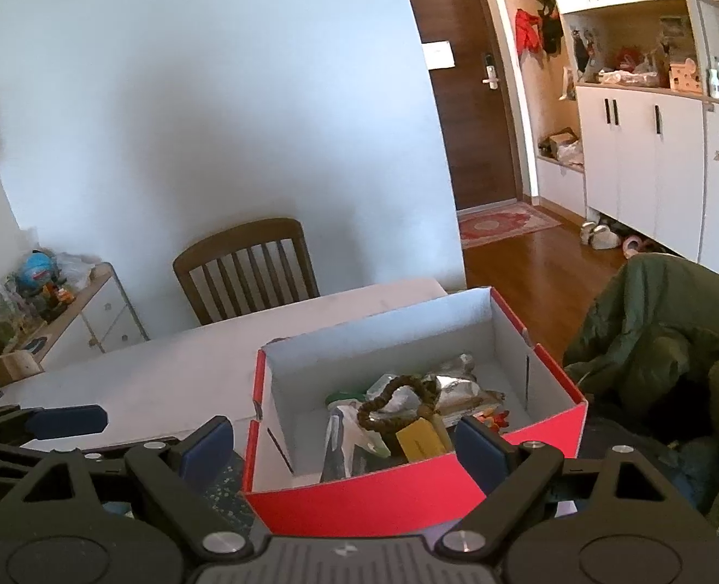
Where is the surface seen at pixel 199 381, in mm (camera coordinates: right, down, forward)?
(-249, 135, 593)

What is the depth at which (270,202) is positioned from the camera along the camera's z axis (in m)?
1.289

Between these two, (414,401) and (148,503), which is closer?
(148,503)

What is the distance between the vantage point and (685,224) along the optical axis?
1471mm

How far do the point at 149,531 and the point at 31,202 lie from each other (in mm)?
1603

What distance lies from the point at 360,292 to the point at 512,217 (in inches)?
92.27

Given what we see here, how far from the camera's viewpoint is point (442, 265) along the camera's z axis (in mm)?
1486

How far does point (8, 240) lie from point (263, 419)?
1385mm

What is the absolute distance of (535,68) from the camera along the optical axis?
7.686ft

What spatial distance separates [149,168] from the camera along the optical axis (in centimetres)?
116.4

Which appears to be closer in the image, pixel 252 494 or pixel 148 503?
pixel 148 503

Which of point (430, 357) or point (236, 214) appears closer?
point (430, 357)

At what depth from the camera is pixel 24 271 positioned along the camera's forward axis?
42.15 inches

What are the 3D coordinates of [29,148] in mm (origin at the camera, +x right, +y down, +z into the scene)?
(-1134, -537, 1021)

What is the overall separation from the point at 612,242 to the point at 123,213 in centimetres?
239.8

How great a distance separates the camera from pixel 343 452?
322 mm

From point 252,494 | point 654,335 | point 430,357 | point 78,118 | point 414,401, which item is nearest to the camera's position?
point 252,494

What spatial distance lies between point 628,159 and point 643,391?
173.3 centimetres

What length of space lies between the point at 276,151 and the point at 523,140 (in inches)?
84.47

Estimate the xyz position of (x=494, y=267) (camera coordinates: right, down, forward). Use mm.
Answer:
(747, -141, 2191)

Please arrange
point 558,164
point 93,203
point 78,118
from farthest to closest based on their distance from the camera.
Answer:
point 558,164
point 93,203
point 78,118

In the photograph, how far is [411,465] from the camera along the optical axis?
0.261 metres

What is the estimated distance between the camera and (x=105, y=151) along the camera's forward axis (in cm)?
110.3
